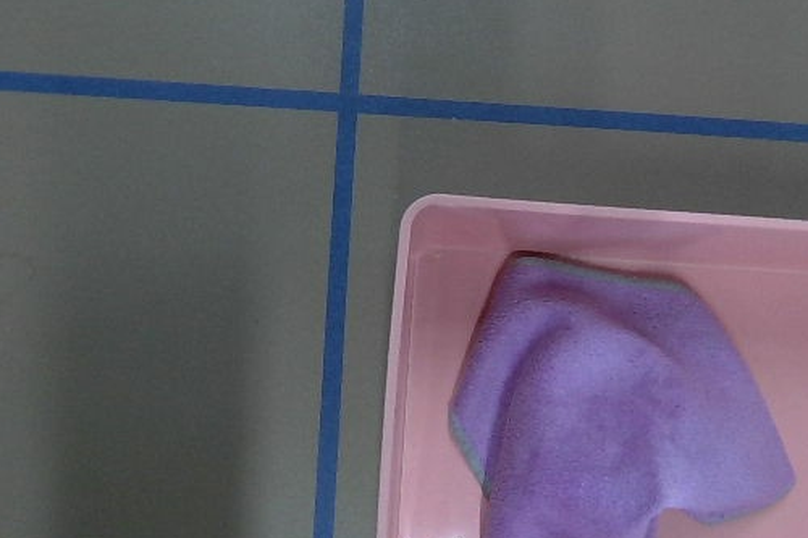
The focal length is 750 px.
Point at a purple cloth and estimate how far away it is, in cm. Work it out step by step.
Position in the image: (606, 409)
Endpoints: (485, 515), (715, 318)
Size in pixels = √((715 - 485)² + (515 - 318)²) = 303 px
Real size ≈ 15.3 cm
Depth = focal length · real size / size in pixels = 750 · 15.3 / 303 = 37.9 cm
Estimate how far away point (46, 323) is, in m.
0.37
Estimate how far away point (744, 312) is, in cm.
39.9
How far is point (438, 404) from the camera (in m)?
0.38
